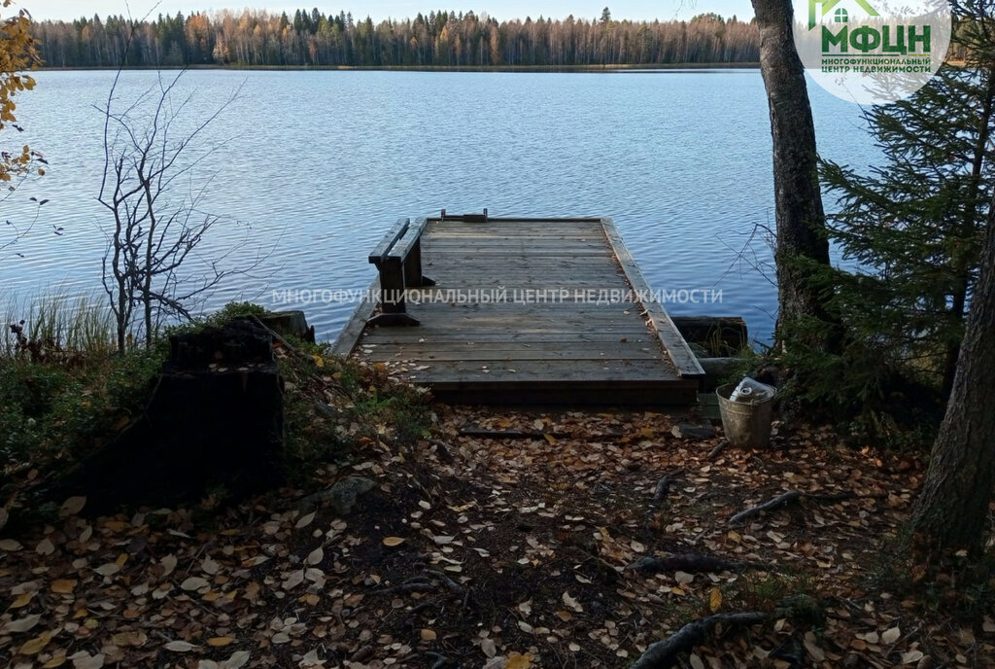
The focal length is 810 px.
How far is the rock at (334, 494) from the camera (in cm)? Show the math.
Edges: (304, 510), (370, 478)
True size ≈ 35.1 cm
Size in pixels = √((370 - 304)² + (510 - 478)²) = 73 px
Depth = focal length · true size / size in pixels = 810 · 35.1 / 73 = 389.5 cm
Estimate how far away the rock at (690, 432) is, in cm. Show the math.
Edges: (670, 430), (716, 433)
True size ≈ 34.8 cm
Size in pixels = √((716 - 670)² + (433 - 430)²) = 46 px
Depth = focal length · true size / size in pixels = 810 · 34.8 / 46 = 612.8 cm
